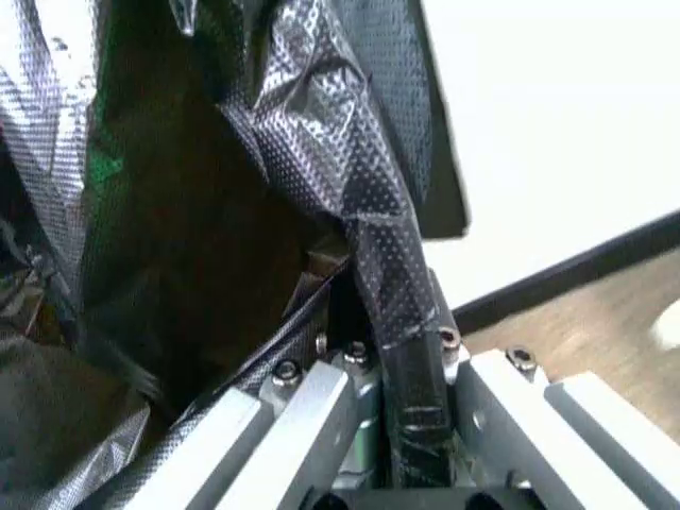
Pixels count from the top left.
- Pixel (564, 283) is how far from the camera?
A) 88.6 centimeters B) 32.0 centimeters C) 19.3 centimeters D) 53.3 centimeters
- D
- 20 centimeters: is pixel (591, 360) farther than that from the camera?
A) No B) Yes
- B
- If I drew a straight line from pixel (526, 152) to pixel (591, 360), how long would it be?
A) 7.4 centimeters B) 24.5 centimeters C) 13.5 centimeters D) 4.1 centimeters
- B
- Camera-to-pixel (542, 235) range?
A) 48.8 centimeters B) 85.2 centimeters C) 148.5 centimeters
- A
- How far away from the viewer does pixel (602, 104) sit?
A) 22.5 centimeters B) 39.9 centimeters
- B
- what is distance of pixel (562, 141) to the camera
A) 77.6 centimeters B) 42.0 centimeters
- B
- Work out how far pixel (592, 122) is from the camera's viewpoint.
A) 41.0 centimeters B) 79.4 centimeters C) 297.3 centimeters D) 153.6 centimeters
- A
- Is pixel (526, 152) at less than 20 centimeters from the camera?
A) Yes B) No
- B
